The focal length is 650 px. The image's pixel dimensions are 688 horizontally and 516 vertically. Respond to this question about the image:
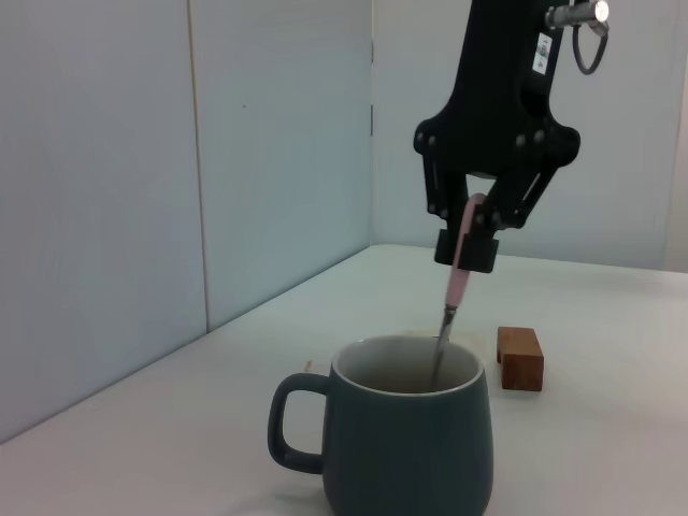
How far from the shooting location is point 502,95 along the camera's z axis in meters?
0.33

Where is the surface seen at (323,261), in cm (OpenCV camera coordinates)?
(-1.8, 0.1, 85.6)

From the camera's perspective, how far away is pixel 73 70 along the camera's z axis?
47.0 cm

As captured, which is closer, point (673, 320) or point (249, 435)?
point (249, 435)

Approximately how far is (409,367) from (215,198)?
32.5cm

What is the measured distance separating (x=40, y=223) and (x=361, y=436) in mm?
281

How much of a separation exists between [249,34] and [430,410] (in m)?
0.48

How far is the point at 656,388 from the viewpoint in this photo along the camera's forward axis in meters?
0.51

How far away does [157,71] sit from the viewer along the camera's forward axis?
54.7 centimetres

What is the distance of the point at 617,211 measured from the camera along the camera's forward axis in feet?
2.86

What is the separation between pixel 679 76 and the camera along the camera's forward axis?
81.0cm

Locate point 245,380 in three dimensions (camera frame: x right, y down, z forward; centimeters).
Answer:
(-7.5, 9.8, 53.8)

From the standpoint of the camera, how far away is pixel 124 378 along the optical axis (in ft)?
1.80

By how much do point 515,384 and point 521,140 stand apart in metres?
0.24

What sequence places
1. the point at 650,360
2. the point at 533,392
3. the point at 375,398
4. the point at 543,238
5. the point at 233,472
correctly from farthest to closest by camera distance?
the point at 543,238 > the point at 650,360 > the point at 533,392 > the point at 233,472 > the point at 375,398

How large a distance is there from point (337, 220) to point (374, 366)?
520mm

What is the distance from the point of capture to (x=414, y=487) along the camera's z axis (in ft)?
1.03

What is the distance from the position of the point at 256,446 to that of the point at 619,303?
17.89 inches

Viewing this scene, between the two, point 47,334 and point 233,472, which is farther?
point 47,334

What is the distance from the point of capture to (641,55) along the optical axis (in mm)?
816

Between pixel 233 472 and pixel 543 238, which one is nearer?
pixel 233 472

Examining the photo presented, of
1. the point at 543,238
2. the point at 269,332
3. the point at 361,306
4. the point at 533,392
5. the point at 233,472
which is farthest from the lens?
the point at 543,238

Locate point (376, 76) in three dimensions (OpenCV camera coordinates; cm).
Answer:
(5.7, -26.3, 93.7)
